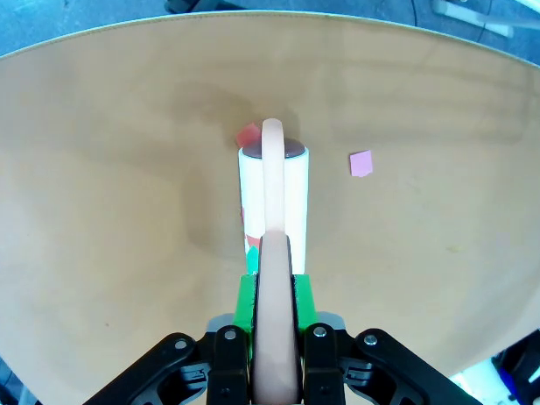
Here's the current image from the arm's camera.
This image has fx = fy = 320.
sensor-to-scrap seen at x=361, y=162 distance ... 24.6cm
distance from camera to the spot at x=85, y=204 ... 21.4cm
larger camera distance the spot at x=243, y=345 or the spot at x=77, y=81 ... The spot at x=77, y=81
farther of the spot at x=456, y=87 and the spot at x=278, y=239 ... The spot at x=456, y=87
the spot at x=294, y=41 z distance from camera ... 19.5cm
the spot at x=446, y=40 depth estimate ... 21.1cm
